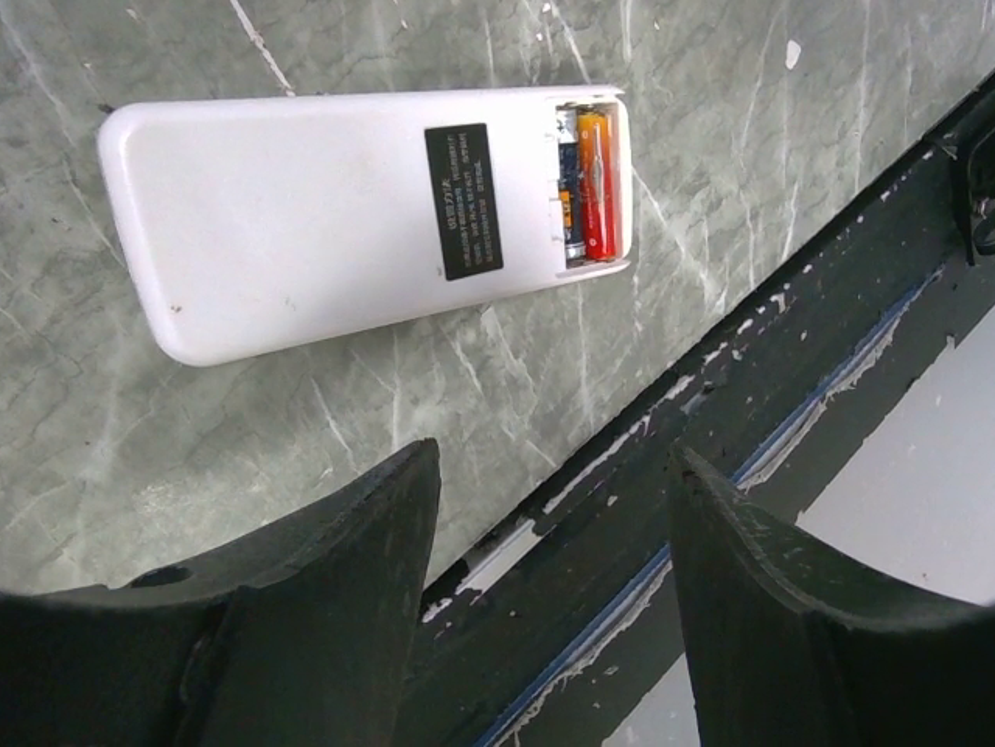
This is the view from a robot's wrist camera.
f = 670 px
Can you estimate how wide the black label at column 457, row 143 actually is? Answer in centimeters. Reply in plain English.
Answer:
The black label at column 457, row 143 is approximately 1.6 cm in width.
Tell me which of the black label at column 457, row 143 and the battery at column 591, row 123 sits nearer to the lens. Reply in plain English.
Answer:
Out of the black label at column 457, row 143 and the battery at column 591, row 123, closest to the camera is the black label.
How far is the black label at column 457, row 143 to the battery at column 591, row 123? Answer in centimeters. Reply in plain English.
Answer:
The distance separating the black label at column 457, row 143 and the battery at column 591, row 123 is roughly 4.5 cm.
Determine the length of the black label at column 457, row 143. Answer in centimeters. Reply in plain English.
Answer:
At full length, the black label at column 457, row 143 measures close to 3.6 cm.
